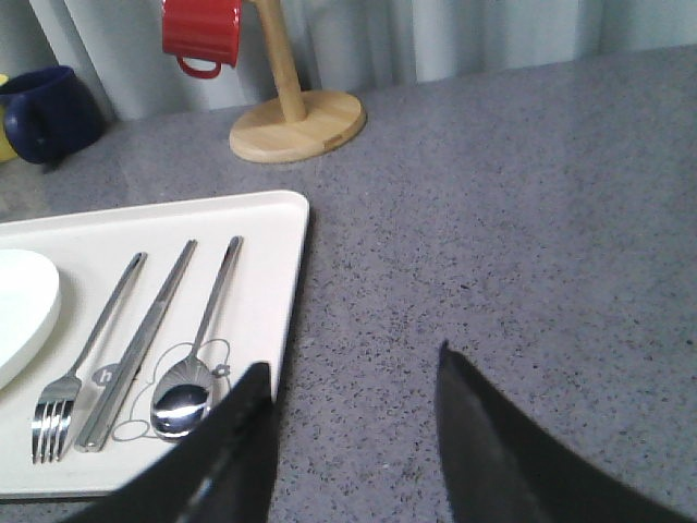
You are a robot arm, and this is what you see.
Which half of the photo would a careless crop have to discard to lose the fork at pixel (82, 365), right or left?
left
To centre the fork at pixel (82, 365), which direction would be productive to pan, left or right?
left
